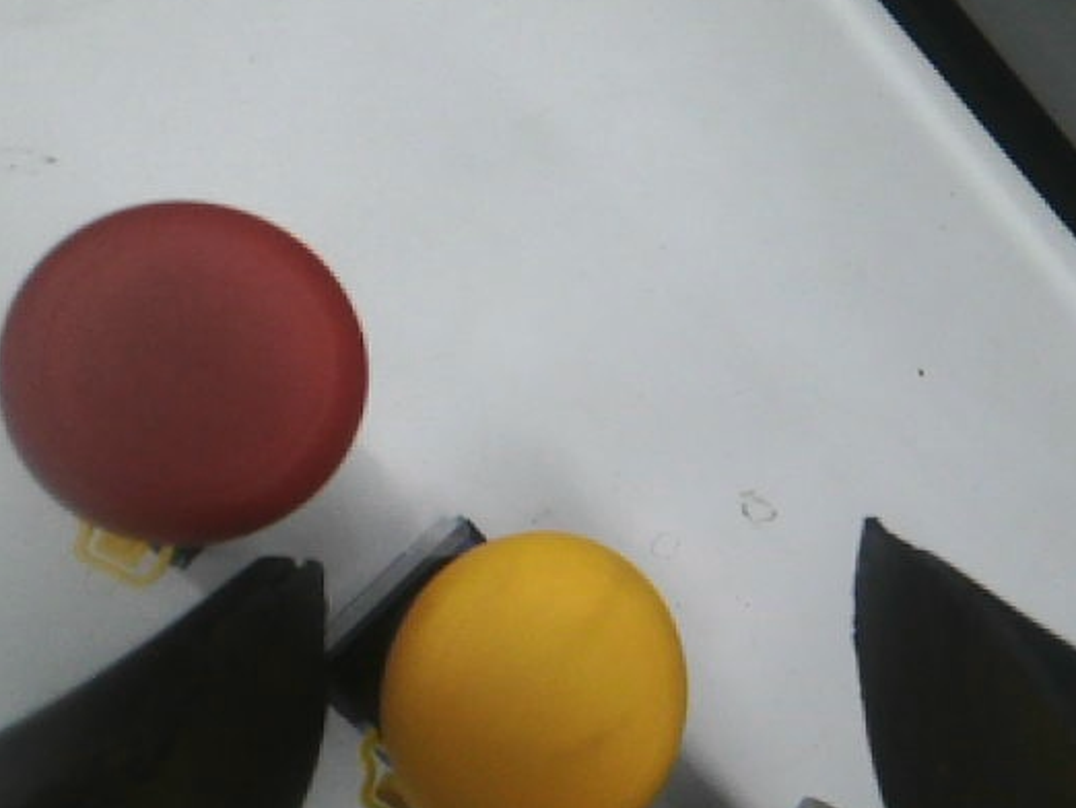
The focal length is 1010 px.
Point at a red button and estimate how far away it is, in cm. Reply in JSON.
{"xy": [182, 363], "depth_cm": 11.3}
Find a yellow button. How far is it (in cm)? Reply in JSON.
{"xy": [534, 689], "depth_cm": 12.2}
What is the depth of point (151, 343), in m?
0.112
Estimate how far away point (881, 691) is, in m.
0.112
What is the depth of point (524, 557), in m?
0.125
